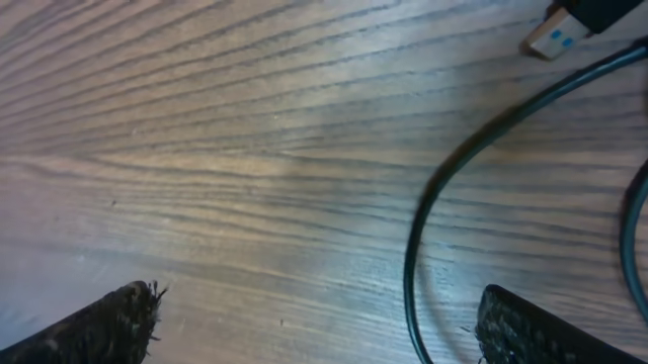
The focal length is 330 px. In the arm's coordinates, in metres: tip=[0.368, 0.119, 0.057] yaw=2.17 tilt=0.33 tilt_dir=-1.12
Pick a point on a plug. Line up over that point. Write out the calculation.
Plug: pixel (552, 37)
Going straight down, the gripper lands at: (367, 206)
Error right in the image ≈ 0.056 m
Error up in the image ≈ 0.072 m
Image right, in the arm's axes = (cos(yaw), sin(yaw)) = (cos(2.17), sin(2.17)) = (-0.564, 0.826)
Image up, in the arm's axes = (-sin(yaw), cos(yaw)) = (-0.826, -0.564)
Move = error right × image right + error up × image up = 0.056 × (-0.564, 0.826) + 0.072 × (-0.826, -0.564) = (-0.091, 0.006) m
Target = tip + move = (0.368, 0.119) + (-0.091, 0.006) = (0.277, 0.125) m
Distance to move = √((-0.091)² + 0.006²) = 0.091 m
Already lined up (within 0.02 m)? 0.091 ≥ 0.02, so no
